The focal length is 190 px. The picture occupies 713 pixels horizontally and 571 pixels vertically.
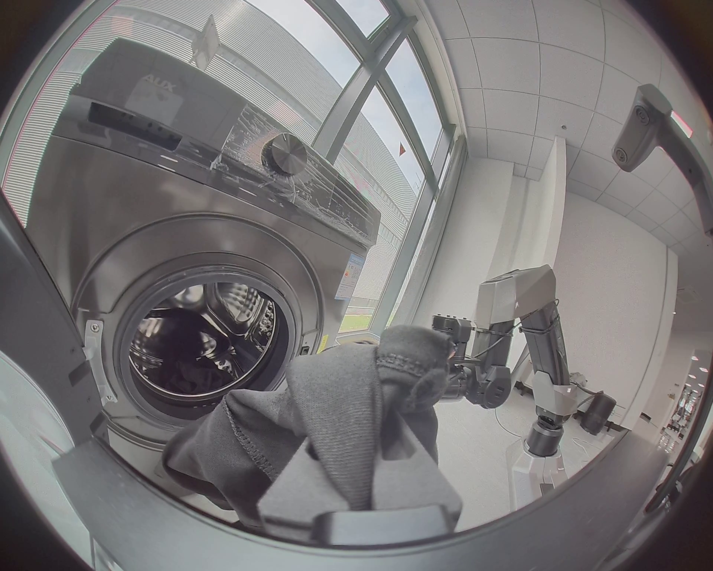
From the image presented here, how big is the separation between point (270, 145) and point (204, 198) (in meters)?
0.108

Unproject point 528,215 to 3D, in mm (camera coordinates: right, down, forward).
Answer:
(2298, -935, 1932)

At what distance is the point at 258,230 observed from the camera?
0.810ft

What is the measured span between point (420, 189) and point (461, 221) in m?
0.680

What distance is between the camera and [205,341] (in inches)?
19.59

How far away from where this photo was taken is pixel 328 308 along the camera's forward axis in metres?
0.430

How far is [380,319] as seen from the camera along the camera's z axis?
87.34 inches

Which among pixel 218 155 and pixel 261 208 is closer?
pixel 218 155

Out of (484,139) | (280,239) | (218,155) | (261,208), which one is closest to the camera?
(218,155)

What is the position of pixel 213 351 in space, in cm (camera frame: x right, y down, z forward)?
(-46.4, 21.3, 52.5)

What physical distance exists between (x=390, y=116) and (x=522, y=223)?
2.115m

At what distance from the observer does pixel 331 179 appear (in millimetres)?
308

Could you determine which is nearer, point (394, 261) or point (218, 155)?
point (218, 155)

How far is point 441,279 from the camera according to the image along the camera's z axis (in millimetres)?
2272

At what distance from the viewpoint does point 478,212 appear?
6.940 ft

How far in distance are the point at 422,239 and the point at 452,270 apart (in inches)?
20.78

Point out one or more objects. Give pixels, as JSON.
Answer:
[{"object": "cloth", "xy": [350, 417]}]

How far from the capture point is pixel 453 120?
178.9 cm
